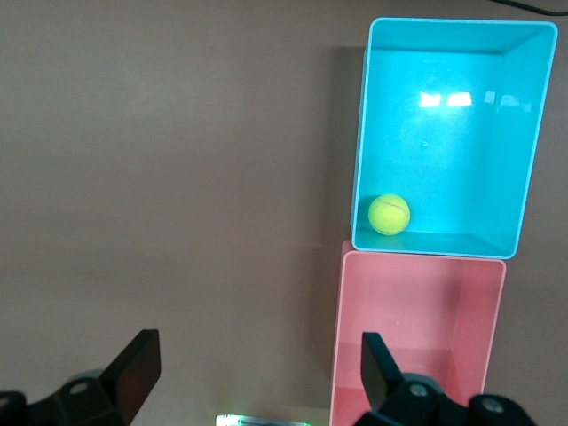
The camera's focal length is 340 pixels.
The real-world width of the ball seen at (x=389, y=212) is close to 0.063 m.
